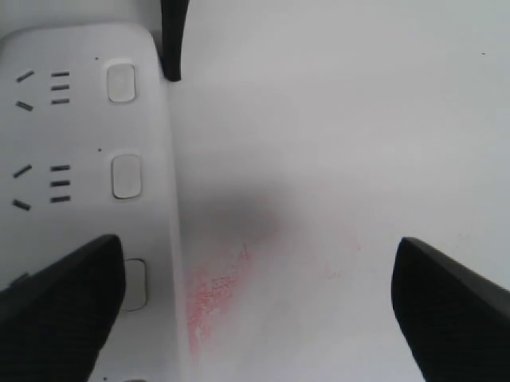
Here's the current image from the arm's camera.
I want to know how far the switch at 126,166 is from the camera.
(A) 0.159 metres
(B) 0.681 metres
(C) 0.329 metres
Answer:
(A) 0.159 metres
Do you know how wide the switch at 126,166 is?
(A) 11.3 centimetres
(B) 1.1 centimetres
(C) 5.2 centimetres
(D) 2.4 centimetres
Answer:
(B) 1.1 centimetres
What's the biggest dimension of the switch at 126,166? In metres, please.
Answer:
0.018 metres
